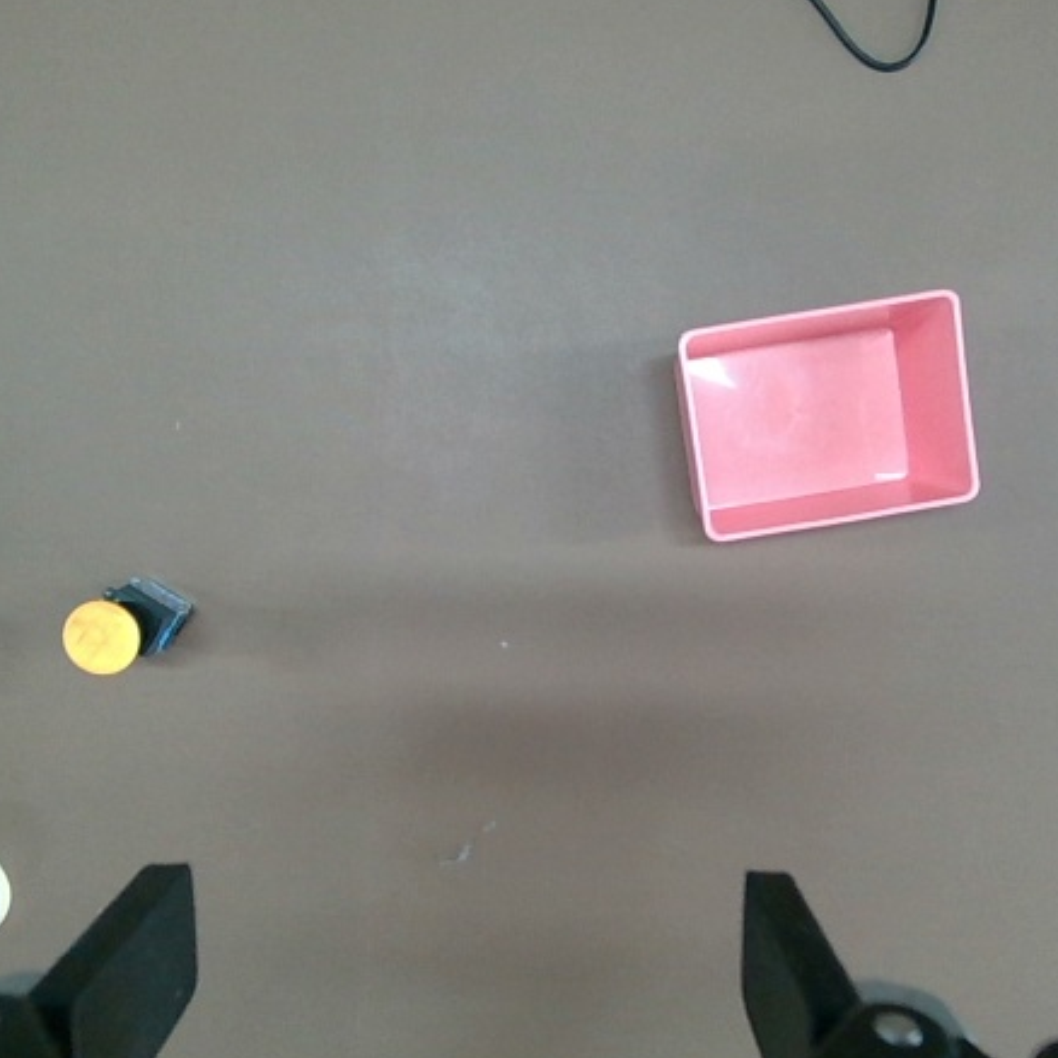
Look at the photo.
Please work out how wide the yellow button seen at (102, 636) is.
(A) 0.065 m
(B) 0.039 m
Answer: (B) 0.039 m
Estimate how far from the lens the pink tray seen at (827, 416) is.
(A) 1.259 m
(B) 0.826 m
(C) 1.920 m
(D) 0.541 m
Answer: (D) 0.541 m
